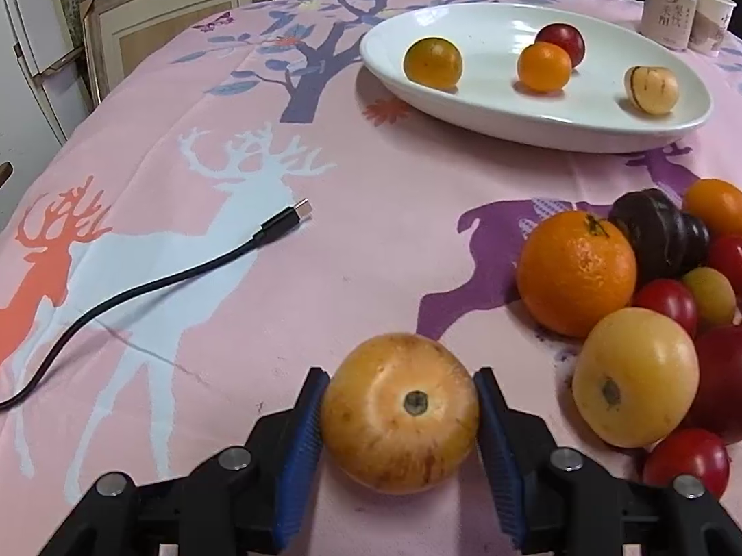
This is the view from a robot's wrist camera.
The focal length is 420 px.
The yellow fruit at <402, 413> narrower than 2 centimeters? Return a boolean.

False

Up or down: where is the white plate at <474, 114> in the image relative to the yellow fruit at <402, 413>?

up

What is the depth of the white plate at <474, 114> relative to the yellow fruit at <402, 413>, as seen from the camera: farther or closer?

farther

